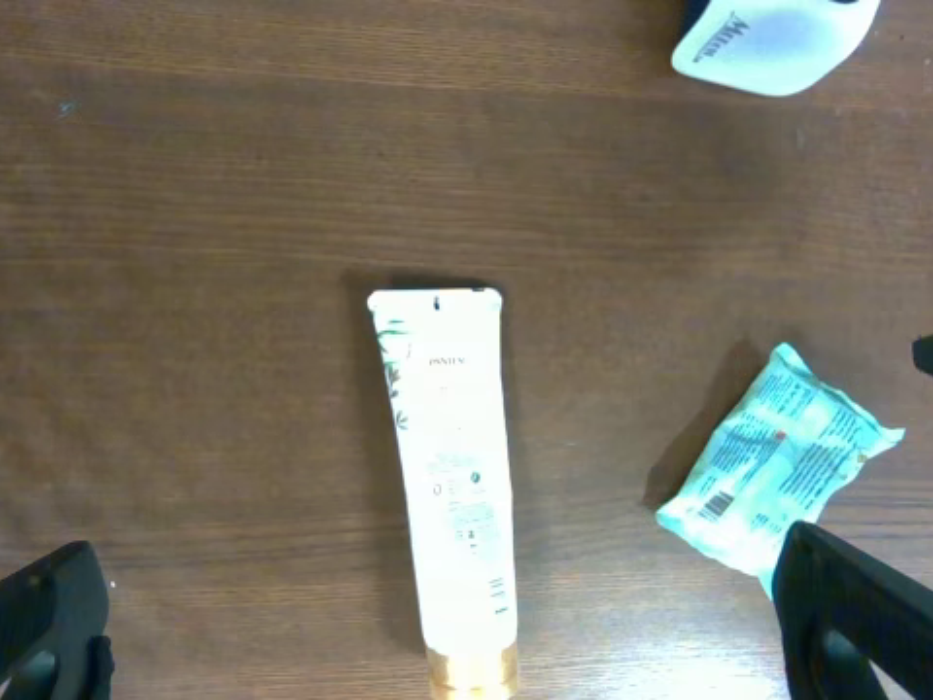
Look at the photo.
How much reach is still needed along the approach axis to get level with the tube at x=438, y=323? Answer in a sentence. The gripper's remaining advance to be level with the tube at x=438, y=323 is 242 mm.
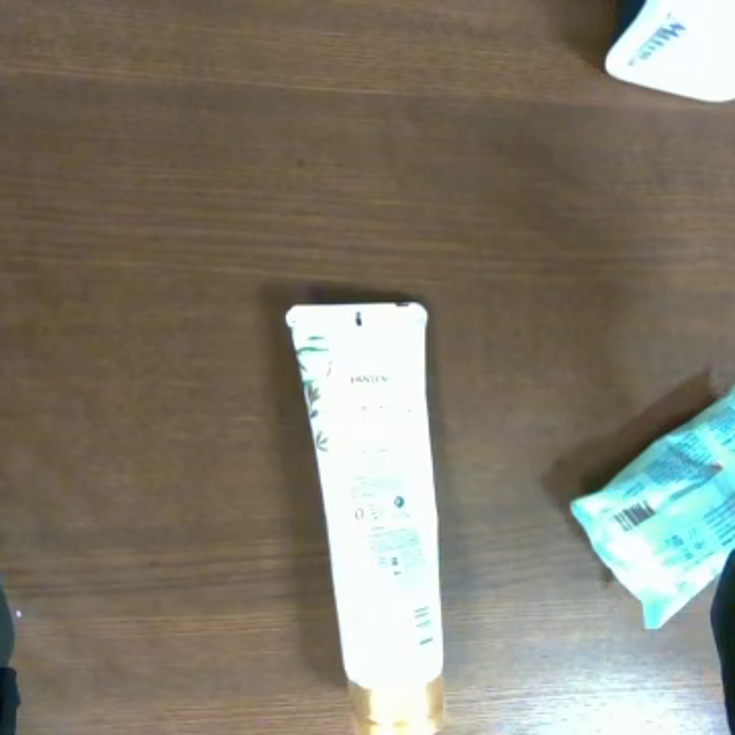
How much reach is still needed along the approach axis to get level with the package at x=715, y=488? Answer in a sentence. The gripper's remaining advance to be level with the package at x=715, y=488 is 220 mm.
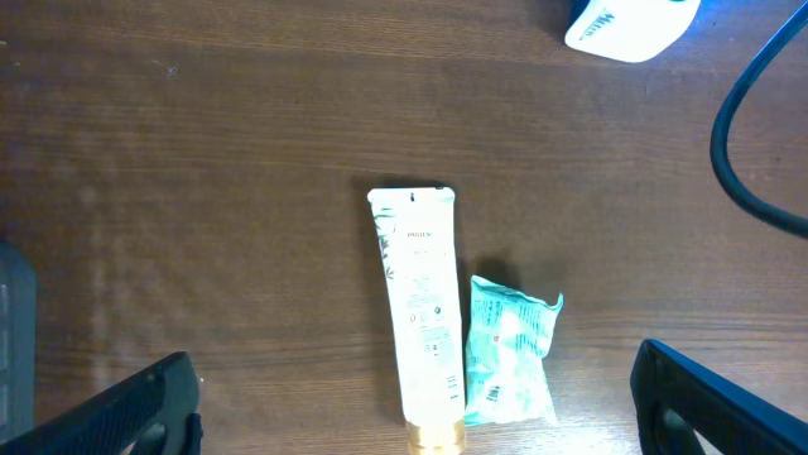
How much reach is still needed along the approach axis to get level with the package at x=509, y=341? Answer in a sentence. The gripper's remaining advance to be level with the package at x=509, y=341 is 185 mm.
